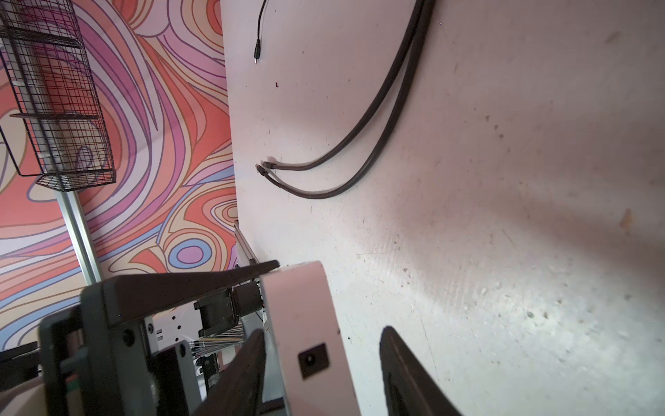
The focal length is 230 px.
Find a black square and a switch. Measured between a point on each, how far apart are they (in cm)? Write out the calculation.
Black square: at (312, 360), depth: about 7.9 cm
Switch: at (302, 309), depth: about 8.2 cm
Gap in the image plane: about 1.5 cm
Depth gap = 8.2 - 7.9 = 0.3 cm
Total distance = sqrt(gap in the image plane^2 + depth gap^2) = sqrt(1.5^2 + 0.3^2) = 1.5 cm
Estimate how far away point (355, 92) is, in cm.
20.1
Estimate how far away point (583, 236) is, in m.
0.097
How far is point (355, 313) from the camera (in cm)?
24.7
